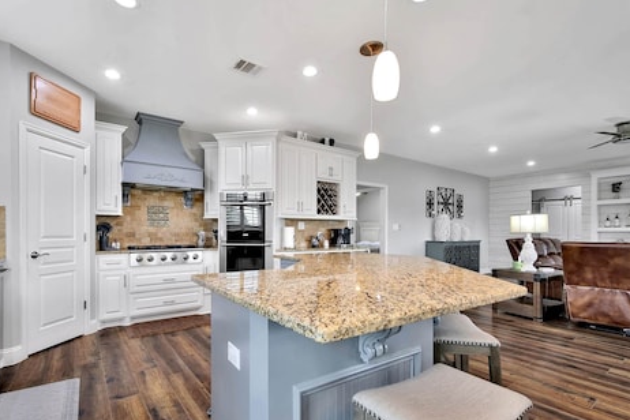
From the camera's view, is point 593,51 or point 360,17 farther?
point 593,51

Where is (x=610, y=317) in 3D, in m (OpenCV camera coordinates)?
(3.00, 1.12, 3.45)

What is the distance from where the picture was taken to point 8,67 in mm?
2530

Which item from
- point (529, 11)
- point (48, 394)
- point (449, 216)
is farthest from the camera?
point (449, 216)

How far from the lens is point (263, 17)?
235cm

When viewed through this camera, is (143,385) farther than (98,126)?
No

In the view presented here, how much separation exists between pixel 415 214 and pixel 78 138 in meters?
5.63

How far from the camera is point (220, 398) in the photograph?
131cm

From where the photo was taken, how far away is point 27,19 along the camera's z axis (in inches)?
89.2

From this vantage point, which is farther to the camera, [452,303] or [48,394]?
[48,394]

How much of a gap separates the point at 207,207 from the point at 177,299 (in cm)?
131

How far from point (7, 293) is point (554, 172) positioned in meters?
9.52

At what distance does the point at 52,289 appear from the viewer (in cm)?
272

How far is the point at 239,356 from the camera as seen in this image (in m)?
1.12

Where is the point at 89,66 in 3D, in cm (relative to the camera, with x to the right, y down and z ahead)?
(-204, -128, 287)

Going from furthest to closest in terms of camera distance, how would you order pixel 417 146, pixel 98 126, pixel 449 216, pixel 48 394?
1. pixel 449 216
2. pixel 417 146
3. pixel 98 126
4. pixel 48 394

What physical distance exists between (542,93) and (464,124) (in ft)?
3.37

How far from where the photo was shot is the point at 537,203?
8212mm

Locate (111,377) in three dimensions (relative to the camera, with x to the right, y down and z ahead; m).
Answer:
(-1.53, 1.25, 2.20)

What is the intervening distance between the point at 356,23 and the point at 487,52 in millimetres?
1202

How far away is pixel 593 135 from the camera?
5275 mm

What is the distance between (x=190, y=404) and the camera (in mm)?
1900

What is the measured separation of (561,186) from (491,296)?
8270 mm
